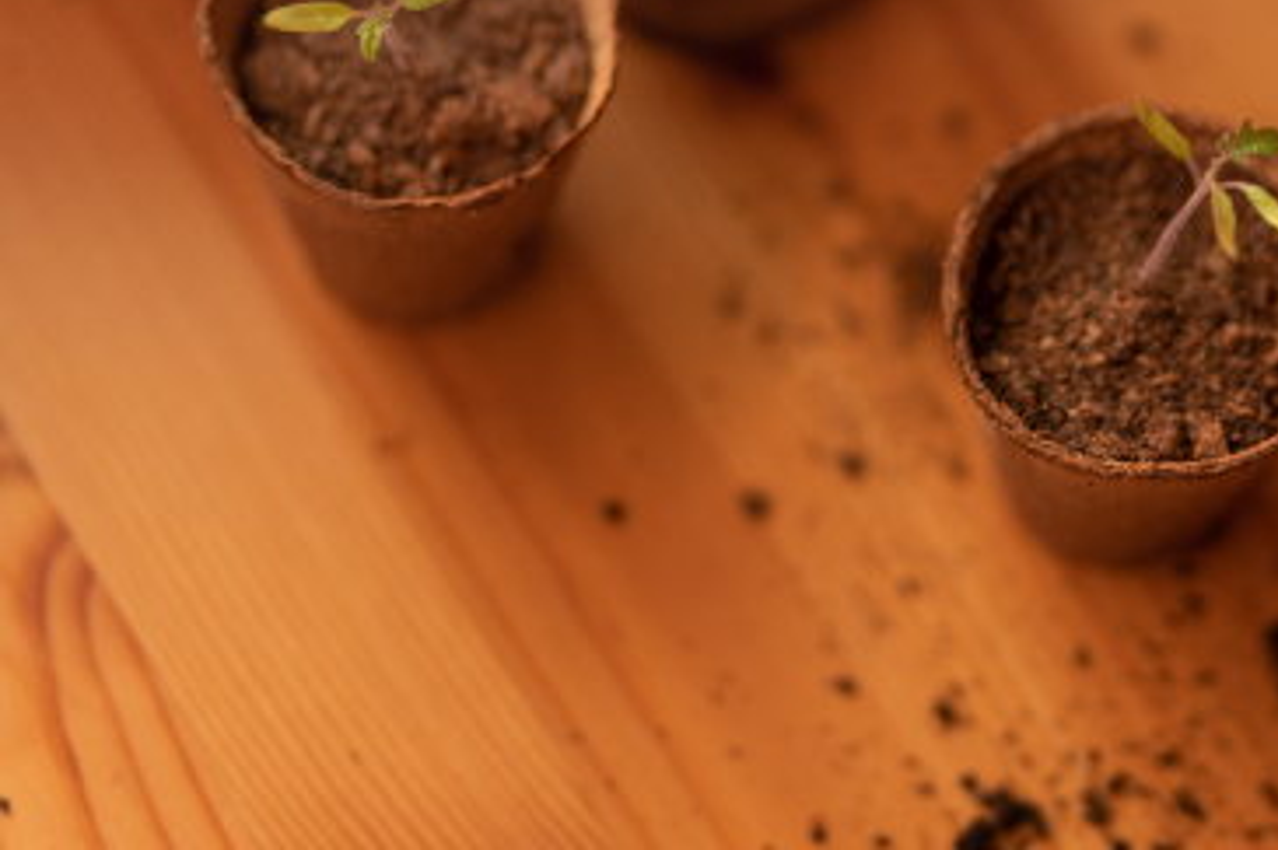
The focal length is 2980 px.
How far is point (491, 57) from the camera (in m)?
0.512
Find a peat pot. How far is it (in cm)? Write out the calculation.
Pixel: (1111, 484)
Edges: (1115, 561), (1167, 113)
Apparent size = sqrt((1167 - 1115)^2 + (561 - 113)^2) = 451 px
Real size ≈ 7.6 cm
Depth = focal length * real size / apparent size = 2980 * 7.6 / 451 = 50.2 cm
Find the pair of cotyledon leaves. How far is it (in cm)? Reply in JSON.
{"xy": [379, 15], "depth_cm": 48.4}
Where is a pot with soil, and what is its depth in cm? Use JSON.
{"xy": [432, 110], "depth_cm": 50.2}
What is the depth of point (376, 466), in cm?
52.8
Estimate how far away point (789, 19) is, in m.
0.566
